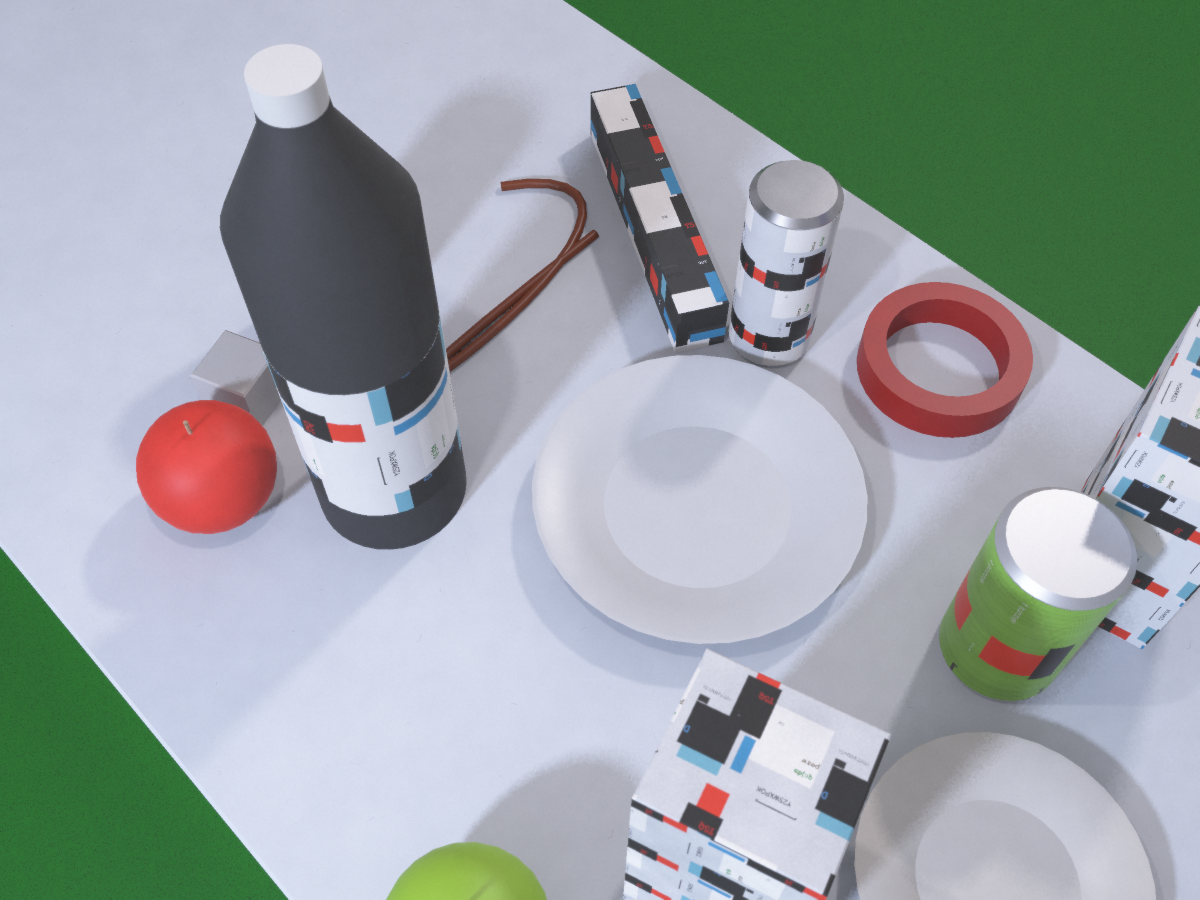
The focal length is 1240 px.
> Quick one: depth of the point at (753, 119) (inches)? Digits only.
85
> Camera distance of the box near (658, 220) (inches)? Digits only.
32
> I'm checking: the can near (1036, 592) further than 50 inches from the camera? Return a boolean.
False
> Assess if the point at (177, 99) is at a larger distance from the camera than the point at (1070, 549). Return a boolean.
True
